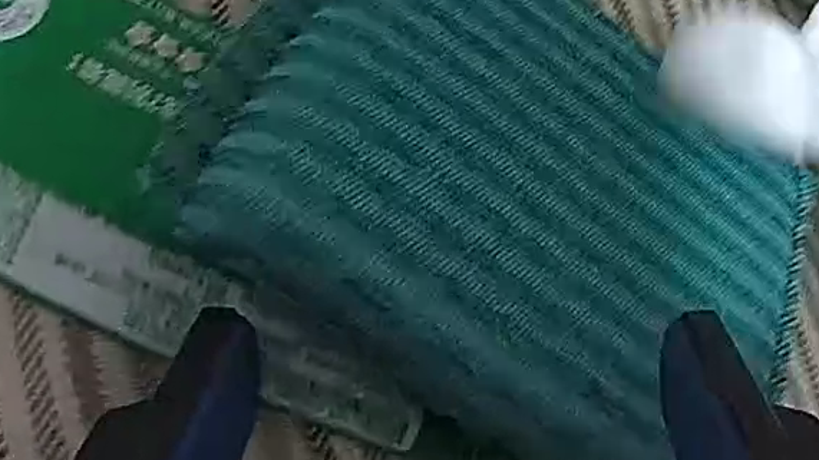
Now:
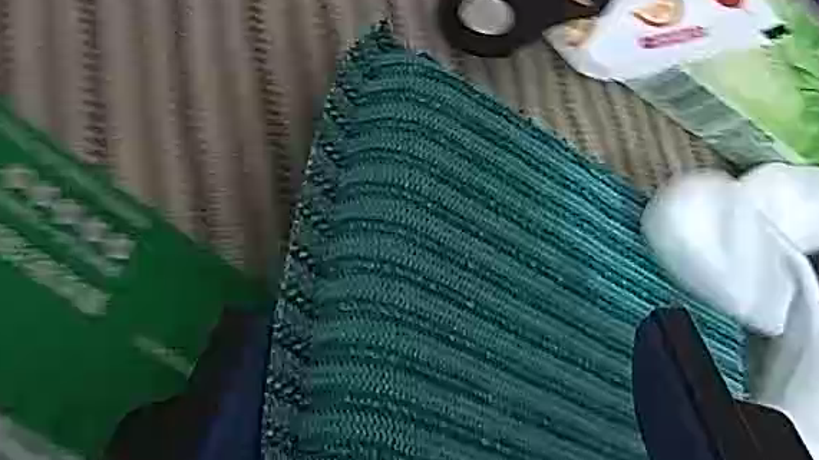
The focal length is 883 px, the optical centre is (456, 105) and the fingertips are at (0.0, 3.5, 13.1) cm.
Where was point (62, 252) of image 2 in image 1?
[190, 96]
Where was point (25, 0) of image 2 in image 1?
out of view
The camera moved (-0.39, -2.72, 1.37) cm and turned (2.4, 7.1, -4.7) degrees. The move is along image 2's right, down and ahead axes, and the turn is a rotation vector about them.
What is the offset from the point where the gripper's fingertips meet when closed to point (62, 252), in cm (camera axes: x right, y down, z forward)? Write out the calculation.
Same point in image 1: (190, 96)
Lens distortion: too large to triangulate
Depth ≈ 11.7 cm
Right of the camera ≈ -5.7 cm
Down from the camera ≈ 2.1 cm
From the fingertips = (right, down, depth) - fingertips = (-5.7, 2.1, 11.7) - (0.0, 3.5, 13.1) = (-5.7, -1.4, -1.4) cm
Between the fingers? no
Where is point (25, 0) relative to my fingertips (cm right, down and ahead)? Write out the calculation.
Same point in image 1: out of view, so can't triangulate
Depth ≈ 12.9 cm
Right of the camera ≈ -6.9 cm
Down from the camera ≈ -1.7 cm
From the fingertips = (right, down, depth) - fingertips = (-6.9, -1.7, 12.9) - (0.0, 3.5, 13.1) = (-6.9, -5.2, -0.2) cm
Between the fingers? no
